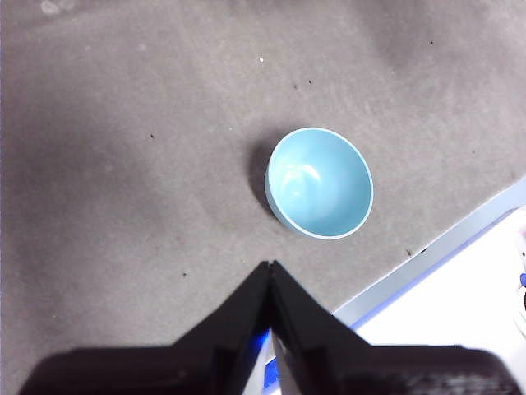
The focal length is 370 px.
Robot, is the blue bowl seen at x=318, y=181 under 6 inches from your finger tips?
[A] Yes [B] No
B
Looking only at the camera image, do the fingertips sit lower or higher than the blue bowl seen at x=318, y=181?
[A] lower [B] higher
A
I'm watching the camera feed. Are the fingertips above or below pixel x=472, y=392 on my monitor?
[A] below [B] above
B
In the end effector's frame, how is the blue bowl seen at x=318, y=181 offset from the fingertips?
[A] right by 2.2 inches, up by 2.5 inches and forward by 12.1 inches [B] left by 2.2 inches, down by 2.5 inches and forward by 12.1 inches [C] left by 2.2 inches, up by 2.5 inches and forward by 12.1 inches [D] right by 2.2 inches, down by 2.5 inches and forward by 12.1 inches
D
